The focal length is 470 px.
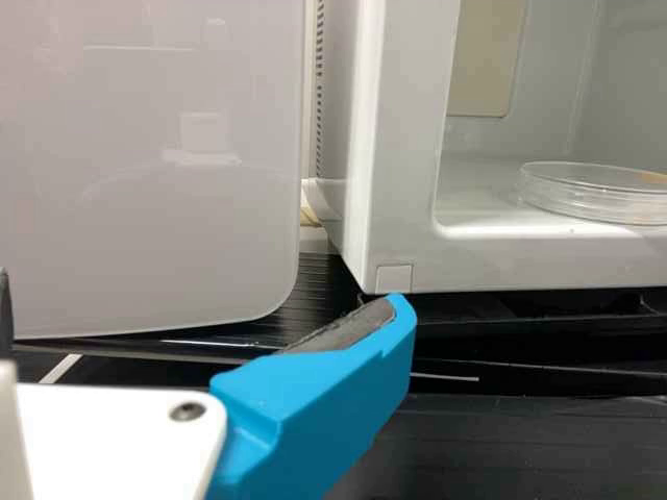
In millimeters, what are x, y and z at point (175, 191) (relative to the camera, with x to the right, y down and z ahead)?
(-82, -30, 245)

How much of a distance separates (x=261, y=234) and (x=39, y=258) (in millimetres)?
115

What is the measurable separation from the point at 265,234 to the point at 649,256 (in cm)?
20.9

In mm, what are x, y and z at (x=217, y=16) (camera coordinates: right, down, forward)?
(-53, -107, 218)

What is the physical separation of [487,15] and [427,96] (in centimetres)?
32.0

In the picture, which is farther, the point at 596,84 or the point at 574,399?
the point at 596,84

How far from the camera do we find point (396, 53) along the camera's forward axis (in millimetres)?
214

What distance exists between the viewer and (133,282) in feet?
0.855

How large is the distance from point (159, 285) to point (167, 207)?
46 millimetres

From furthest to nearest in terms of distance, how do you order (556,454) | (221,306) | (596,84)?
(596,84) → (221,306) → (556,454)

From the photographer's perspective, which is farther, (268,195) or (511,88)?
(511,88)

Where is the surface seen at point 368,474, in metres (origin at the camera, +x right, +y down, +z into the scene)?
(0.014, 0.087, 0.182)

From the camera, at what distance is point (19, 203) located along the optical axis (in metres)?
0.233

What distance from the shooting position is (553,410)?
219 millimetres

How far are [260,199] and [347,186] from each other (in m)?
0.050

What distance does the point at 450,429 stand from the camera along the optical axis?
0.204 metres

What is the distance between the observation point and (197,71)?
225 mm

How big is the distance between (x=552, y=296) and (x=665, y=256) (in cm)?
6.1

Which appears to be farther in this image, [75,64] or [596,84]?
[596,84]

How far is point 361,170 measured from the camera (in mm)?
242

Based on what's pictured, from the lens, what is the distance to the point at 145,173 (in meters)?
0.239

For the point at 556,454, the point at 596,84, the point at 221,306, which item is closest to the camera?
the point at 556,454

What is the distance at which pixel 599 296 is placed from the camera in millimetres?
266
